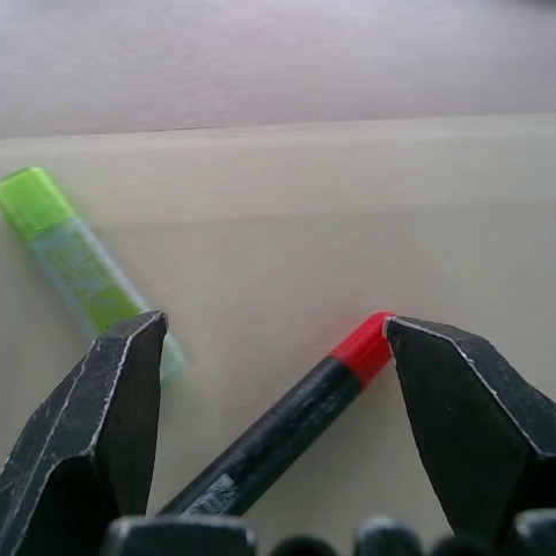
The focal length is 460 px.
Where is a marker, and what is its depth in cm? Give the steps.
Position in the image: (285, 426)
Opposite edges: (271, 407), (307, 446)
Size in the image = sqrt((307 - 271)^2 + (446 - 407)^2) = 53 px
True size ≈ 1.7 cm
Depth = focal length * true size / size in the image = 460 * 1.7 / 53 = 14.8 cm
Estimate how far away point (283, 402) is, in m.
0.153
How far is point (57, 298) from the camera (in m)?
0.165
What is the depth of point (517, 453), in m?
0.060
